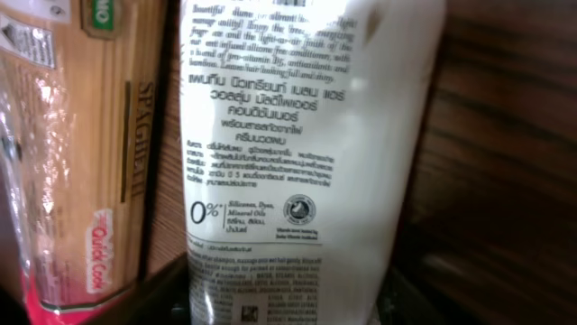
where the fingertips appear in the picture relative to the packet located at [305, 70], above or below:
below
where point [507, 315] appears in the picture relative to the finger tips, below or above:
below
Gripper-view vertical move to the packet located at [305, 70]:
up
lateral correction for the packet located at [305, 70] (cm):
0.4 to the right
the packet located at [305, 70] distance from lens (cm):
6.3
